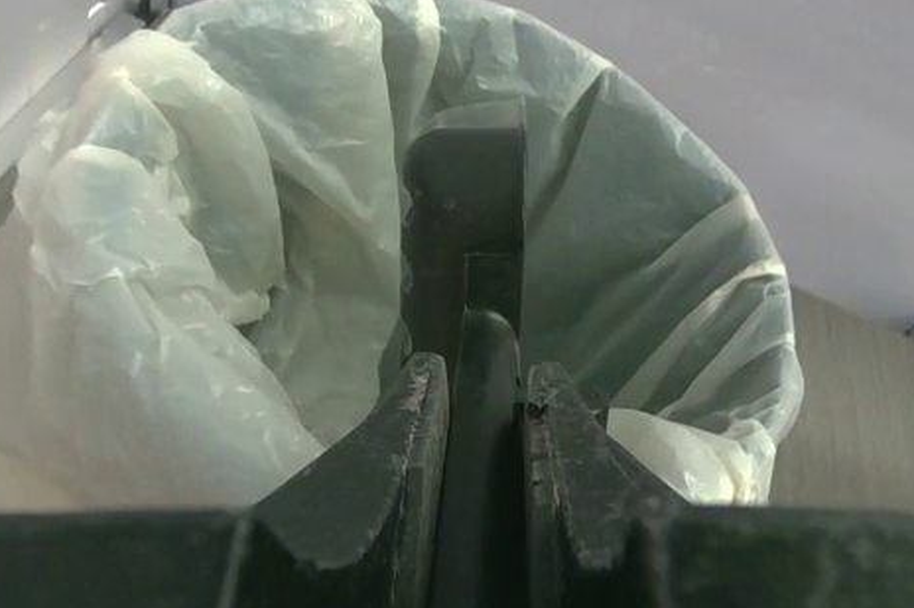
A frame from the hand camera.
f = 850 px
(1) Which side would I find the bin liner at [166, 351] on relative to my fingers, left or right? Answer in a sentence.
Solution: To bring the tool in line with the bin liner at [166, 351], nudge it left.
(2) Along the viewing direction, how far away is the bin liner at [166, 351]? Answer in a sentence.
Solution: The distance between the lens and the bin liner at [166, 351] is 7.3 inches.
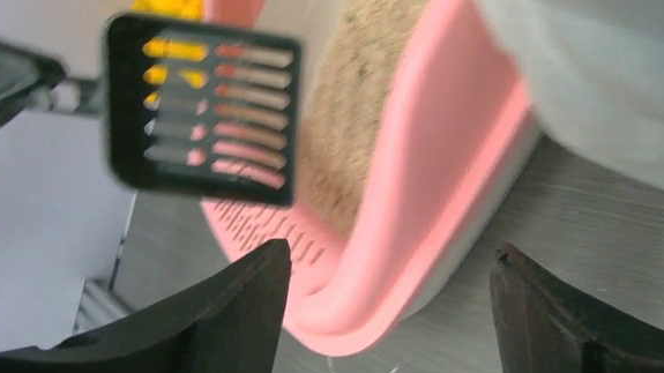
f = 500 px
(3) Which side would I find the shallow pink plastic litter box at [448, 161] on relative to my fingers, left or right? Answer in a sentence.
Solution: To bring the tool in line with the shallow pink plastic litter box at [448, 161], nudge it right.
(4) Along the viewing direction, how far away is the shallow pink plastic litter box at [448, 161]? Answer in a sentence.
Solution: The distance between the lens and the shallow pink plastic litter box at [448, 161] is 10.4 inches.
